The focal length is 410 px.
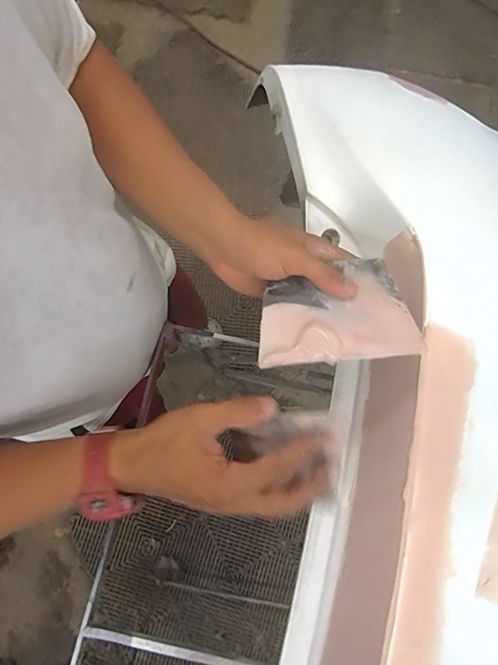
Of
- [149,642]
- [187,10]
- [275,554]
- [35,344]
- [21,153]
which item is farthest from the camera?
[187,10]

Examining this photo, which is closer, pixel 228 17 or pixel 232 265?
pixel 232 265

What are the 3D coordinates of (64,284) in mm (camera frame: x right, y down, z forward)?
(-139, -36, 306)

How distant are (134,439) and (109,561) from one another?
124.7 cm

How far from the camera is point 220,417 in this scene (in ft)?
1.06

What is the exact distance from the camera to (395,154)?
561 mm

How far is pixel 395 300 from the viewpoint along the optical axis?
37.5 centimetres

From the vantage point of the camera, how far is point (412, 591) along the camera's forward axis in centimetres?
35.4

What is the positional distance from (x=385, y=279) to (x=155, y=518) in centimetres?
129.0

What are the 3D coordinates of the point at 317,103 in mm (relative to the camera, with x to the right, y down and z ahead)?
(91, -307, 543)

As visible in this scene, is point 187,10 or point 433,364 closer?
point 433,364

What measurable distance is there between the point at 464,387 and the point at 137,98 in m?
0.42

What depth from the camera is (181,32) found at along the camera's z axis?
1.67 m

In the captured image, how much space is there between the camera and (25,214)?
25.5 cm

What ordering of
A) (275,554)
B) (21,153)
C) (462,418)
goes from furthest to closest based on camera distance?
(275,554), (462,418), (21,153)

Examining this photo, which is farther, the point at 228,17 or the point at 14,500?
the point at 228,17

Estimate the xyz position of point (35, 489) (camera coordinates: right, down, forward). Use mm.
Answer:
(-172, 127, 327)

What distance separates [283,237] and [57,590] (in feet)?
4.98

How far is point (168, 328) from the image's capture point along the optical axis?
20.31 inches

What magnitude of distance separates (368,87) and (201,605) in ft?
4.79

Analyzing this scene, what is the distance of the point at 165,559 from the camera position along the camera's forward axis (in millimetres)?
1335

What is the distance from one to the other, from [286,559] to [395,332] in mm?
1205

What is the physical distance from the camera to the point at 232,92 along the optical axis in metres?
1.68
